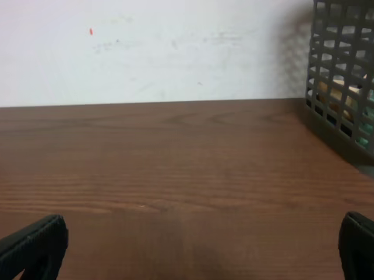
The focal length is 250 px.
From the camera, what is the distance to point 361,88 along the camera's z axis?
1.097 ft

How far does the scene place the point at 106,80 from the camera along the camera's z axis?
1.944 feet

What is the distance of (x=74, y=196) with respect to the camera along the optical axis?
349mm

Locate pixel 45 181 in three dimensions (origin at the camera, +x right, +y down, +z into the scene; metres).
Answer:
(-0.213, 0.062, 0.379)

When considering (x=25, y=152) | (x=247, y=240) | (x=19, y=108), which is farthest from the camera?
(x=19, y=108)

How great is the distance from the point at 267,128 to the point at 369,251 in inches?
17.09

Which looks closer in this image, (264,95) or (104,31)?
(104,31)

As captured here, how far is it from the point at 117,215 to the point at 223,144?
221 millimetres

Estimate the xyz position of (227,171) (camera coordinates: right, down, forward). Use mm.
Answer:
(61, 48, 386)

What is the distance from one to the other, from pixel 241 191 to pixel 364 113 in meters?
0.196

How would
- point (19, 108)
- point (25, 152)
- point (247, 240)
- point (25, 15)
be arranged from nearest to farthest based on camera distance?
1. point (247, 240)
2. point (25, 152)
3. point (25, 15)
4. point (19, 108)

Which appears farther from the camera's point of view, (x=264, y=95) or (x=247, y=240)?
(x=264, y=95)

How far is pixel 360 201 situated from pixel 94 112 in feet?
1.724

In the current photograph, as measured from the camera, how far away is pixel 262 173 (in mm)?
378

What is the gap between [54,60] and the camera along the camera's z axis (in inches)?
22.34

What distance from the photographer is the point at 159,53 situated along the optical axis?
1.842 ft

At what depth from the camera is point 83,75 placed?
0.587m

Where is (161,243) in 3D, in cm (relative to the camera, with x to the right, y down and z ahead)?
(-2.9, 11.6, 28.0)

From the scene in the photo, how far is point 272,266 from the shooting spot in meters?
0.254

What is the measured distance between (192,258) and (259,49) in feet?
1.525

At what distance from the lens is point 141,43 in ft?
1.805

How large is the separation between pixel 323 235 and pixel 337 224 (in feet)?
0.088
